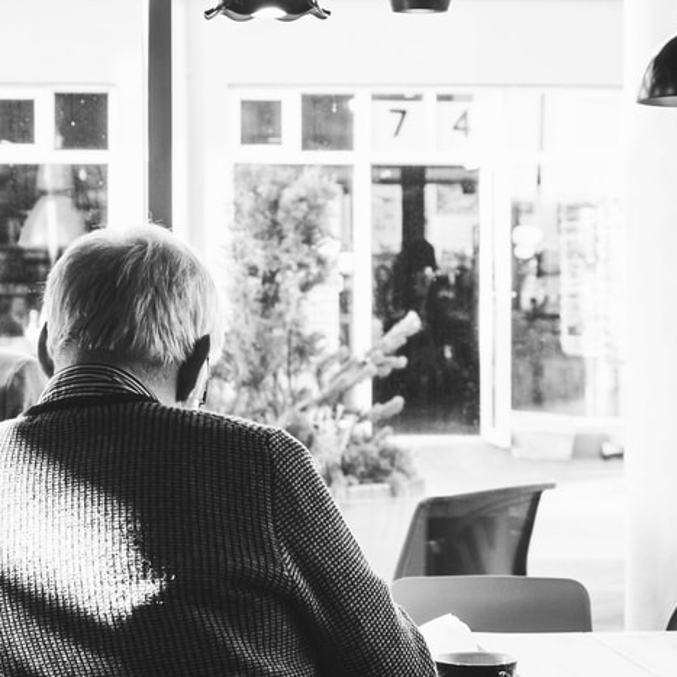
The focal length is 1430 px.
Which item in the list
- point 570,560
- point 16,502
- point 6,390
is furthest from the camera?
point 570,560

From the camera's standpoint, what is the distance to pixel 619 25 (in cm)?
482

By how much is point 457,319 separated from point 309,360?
525 millimetres

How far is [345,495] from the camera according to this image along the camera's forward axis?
468cm

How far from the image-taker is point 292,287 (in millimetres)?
4839

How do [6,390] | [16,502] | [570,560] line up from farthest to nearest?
[570,560], [6,390], [16,502]

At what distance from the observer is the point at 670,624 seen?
10.3 ft

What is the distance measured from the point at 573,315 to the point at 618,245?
286 millimetres

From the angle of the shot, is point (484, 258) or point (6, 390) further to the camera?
point (484, 258)

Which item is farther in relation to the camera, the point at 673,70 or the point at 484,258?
the point at 484,258

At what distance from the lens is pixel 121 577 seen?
61.2 inches

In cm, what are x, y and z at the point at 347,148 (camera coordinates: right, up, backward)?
(3, 64, -485)

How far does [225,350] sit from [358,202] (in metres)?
0.67

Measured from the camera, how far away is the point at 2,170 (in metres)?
4.38

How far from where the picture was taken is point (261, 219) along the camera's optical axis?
4759 mm

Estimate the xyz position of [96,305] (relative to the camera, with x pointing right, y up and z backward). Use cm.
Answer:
(-30, 4, -176)

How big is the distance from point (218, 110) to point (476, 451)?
4.67 ft

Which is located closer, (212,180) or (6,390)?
(6,390)

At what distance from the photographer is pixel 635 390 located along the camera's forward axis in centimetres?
426

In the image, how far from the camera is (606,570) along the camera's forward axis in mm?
4558

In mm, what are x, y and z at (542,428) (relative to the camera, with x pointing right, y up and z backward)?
(669, -294, -4675)

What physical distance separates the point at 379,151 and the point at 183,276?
311 cm

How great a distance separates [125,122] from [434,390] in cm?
130
